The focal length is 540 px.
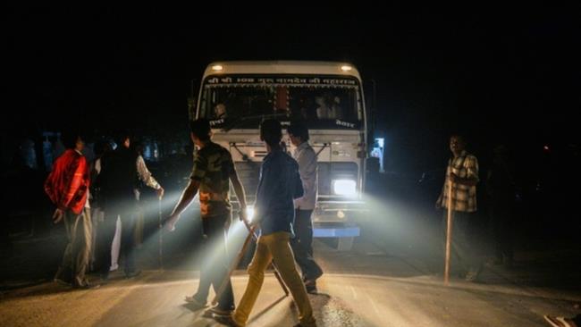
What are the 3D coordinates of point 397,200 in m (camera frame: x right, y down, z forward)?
(4.19, 1.46, 21.33)

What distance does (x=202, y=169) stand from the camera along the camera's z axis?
18.5ft

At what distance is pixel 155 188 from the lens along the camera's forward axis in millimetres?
7824

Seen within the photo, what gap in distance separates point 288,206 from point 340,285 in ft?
7.49

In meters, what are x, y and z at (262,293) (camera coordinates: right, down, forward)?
(-0.34, 1.58, 6.62)

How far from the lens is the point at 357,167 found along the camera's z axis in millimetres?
8766

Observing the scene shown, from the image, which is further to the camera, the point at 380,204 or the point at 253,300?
the point at 380,204

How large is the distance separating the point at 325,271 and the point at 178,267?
2247 millimetres

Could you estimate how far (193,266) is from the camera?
8367 mm

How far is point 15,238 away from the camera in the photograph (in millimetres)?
10945

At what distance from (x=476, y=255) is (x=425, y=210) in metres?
10.1

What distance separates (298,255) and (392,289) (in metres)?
1.38

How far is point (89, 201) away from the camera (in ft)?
26.1

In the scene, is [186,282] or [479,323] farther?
[186,282]

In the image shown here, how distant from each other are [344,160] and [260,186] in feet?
12.1

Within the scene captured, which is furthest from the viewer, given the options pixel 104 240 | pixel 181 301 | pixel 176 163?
pixel 176 163

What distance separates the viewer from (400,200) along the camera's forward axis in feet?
70.0

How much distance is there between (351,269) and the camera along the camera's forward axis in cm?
812

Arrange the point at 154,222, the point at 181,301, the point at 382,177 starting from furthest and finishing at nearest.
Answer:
the point at 382,177, the point at 154,222, the point at 181,301

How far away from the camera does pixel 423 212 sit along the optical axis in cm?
1695

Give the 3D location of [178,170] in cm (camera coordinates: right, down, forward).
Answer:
(-582, 35, 2820)

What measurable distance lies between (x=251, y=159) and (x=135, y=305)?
10.6ft

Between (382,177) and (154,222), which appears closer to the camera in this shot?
(154,222)
